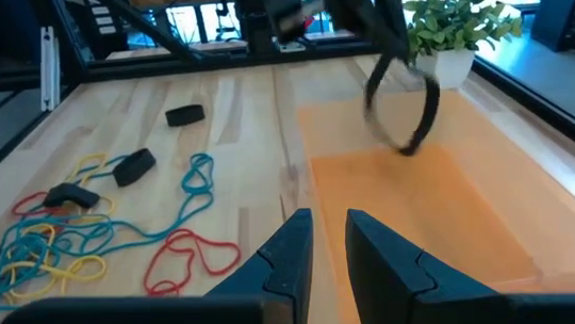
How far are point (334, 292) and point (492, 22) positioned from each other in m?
0.43

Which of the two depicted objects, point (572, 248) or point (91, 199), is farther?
point (91, 199)

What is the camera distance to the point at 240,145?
459 mm

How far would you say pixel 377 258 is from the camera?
0.08 metres

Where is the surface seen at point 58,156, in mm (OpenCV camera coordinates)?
(-304, -8, 471)

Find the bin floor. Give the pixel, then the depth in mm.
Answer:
(442, 212), 328 mm

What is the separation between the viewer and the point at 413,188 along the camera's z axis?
1.184 ft

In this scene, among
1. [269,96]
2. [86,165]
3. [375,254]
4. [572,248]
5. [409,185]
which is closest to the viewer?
[375,254]

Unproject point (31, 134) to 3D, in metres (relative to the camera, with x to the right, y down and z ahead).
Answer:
(-0.381, -0.040, 0.529)

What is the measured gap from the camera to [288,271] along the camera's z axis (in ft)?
0.22

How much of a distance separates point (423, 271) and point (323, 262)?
0.780ft

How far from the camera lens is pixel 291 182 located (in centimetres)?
38.7

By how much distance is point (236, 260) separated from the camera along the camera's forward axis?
1.001ft

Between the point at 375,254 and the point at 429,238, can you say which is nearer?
the point at 375,254

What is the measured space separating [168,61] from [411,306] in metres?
0.73

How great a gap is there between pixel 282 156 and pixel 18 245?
10.78 inches

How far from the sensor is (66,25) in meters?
0.63

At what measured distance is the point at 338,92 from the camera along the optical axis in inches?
22.40
